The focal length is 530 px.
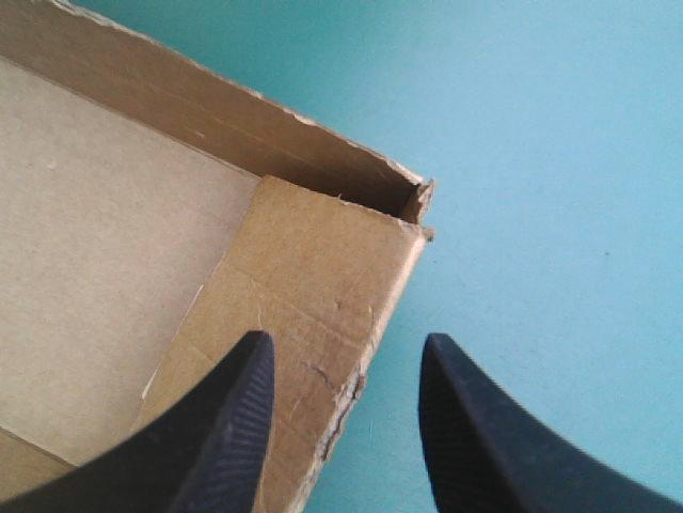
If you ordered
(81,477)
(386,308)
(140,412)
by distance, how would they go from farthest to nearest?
(140,412) → (386,308) → (81,477)

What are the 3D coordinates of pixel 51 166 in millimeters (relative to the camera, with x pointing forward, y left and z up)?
(285, 154, 35)

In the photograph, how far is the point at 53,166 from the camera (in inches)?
11.21

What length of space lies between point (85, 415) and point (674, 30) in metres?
0.384

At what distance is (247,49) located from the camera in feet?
0.986

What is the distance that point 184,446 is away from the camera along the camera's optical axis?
7.4 cm

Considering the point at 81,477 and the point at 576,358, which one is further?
the point at 576,358

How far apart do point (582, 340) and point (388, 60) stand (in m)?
0.187

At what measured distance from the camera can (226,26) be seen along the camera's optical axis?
302 millimetres

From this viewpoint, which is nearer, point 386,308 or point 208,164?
point 386,308

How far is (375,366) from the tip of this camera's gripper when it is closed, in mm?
169

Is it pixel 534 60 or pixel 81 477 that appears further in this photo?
pixel 534 60

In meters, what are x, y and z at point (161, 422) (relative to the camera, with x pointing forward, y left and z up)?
(0.081, 0.027, -0.029)

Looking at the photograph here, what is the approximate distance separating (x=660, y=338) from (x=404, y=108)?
185 mm

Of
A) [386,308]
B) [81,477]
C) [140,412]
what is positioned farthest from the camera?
[140,412]

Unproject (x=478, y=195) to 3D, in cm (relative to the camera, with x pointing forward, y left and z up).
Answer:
(29.3, -7.7, 2.0)

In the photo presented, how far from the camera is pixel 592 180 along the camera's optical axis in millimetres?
293

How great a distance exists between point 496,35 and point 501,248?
121 mm

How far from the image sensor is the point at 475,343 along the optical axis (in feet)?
0.936

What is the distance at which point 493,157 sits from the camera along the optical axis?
0.294 metres

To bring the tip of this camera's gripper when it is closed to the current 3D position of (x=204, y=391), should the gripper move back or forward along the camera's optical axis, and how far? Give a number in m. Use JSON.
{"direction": "back", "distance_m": 0.032}

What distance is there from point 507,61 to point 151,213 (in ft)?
0.703

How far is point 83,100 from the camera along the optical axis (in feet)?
0.940

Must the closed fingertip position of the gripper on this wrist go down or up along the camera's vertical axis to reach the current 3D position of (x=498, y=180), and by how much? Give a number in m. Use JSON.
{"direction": "up", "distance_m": 0.061}

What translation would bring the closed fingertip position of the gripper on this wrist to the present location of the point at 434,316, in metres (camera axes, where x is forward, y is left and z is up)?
(0.164, -0.050, -0.014)

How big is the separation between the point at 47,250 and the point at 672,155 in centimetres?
34.3

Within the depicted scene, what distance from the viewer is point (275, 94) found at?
11.76 inches
